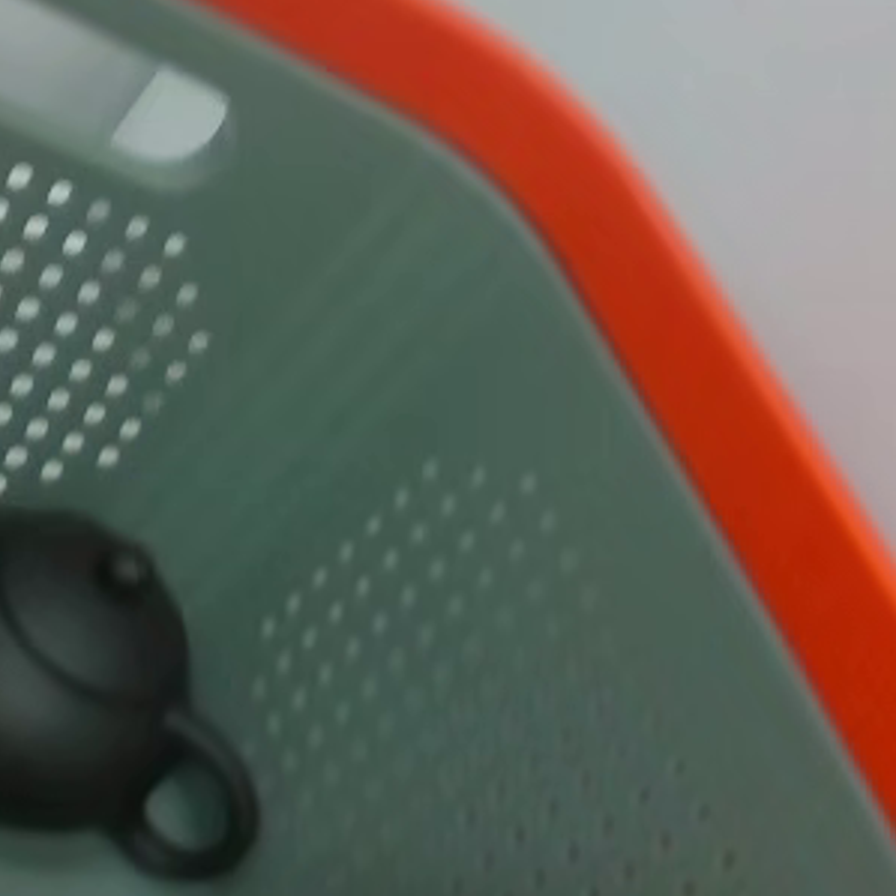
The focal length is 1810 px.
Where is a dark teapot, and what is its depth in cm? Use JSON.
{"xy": [28, 654], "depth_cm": 39.3}
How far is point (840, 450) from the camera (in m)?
0.381
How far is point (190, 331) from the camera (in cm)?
42.3
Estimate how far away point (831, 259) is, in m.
0.397
